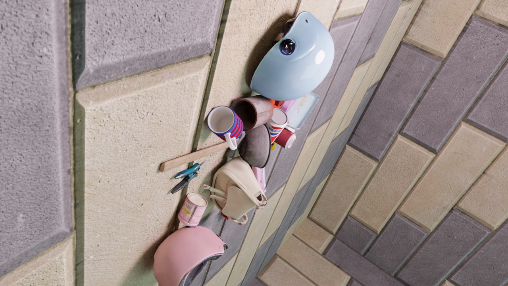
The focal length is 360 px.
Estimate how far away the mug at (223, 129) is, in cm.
93.5
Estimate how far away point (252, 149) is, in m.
1.11
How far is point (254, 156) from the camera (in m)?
1.27
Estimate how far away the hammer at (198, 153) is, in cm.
99.4
